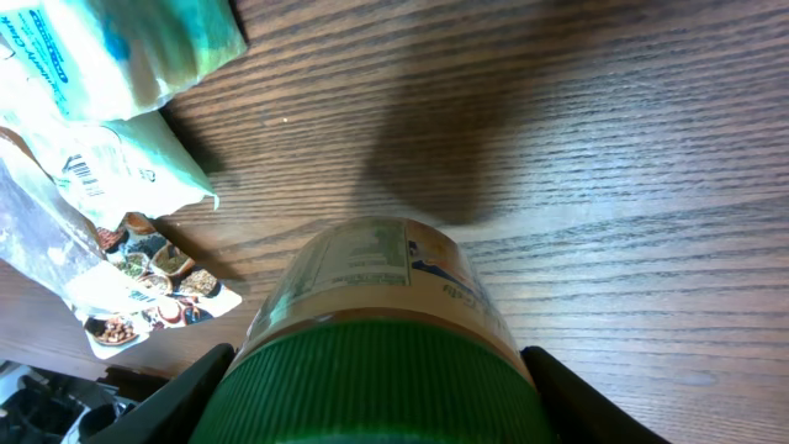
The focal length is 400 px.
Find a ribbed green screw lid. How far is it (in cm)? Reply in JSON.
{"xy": [376, 380], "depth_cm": 6.0}
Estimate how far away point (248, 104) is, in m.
0.144
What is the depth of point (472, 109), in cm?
11.8
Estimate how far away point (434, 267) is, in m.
0.092
